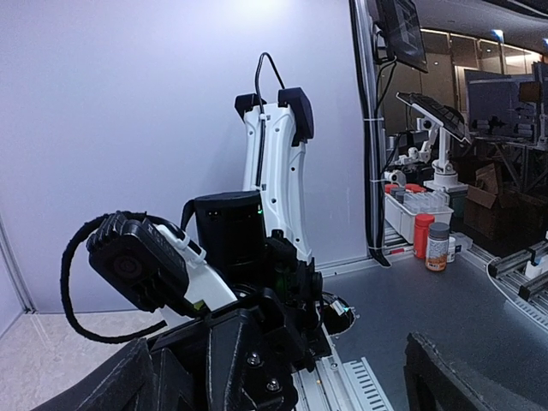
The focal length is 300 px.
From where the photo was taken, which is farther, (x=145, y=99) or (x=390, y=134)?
(x=390, y=134)

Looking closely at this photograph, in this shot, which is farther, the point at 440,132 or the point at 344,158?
the point at 440,132

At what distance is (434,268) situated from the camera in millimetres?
637

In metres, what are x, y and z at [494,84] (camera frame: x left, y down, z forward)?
(-2.912, -1.612, 3.055)

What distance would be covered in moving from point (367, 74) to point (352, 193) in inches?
11.17

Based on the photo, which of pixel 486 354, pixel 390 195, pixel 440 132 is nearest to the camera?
pixel 486 354

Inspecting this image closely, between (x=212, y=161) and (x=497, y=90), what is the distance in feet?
13.598

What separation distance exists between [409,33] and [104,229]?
0.721m

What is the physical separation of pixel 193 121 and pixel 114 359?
1.991ft

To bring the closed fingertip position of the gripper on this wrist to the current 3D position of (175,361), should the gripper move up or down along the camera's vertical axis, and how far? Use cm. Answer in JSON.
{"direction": "down", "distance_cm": 3.7}

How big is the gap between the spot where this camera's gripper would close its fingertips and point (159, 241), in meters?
0.085

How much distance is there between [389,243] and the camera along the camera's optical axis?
0.821 meters

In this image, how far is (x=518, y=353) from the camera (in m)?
0.346

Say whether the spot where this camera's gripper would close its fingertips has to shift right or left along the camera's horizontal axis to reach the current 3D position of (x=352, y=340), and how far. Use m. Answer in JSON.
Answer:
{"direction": "right", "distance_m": 0.134}

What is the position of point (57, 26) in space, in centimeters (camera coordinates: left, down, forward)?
(52.2, -43.1, 50.3)

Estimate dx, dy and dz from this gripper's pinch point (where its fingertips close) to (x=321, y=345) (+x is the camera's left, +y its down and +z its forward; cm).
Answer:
(-7.7, 18.6, 37.8)

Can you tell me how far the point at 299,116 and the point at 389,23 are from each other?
320 mm

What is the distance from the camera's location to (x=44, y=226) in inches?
24.83

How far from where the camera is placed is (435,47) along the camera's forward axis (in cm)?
343.0

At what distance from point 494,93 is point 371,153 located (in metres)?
3.871

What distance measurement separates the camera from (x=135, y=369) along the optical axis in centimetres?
8.1

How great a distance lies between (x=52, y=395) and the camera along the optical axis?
362mm

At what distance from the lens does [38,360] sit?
441 mm

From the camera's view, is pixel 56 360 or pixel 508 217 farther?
pixel 508 217

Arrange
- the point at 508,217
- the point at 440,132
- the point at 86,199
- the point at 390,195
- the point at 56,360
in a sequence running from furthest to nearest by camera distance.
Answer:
the point at 508,217 → the point at 440,132 → the point at 390,195 → the point at 86,199 → the point at 56,360

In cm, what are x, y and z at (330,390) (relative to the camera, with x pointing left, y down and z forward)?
(-8.1, 27.2, 38.4)

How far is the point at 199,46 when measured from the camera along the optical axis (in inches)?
22.74
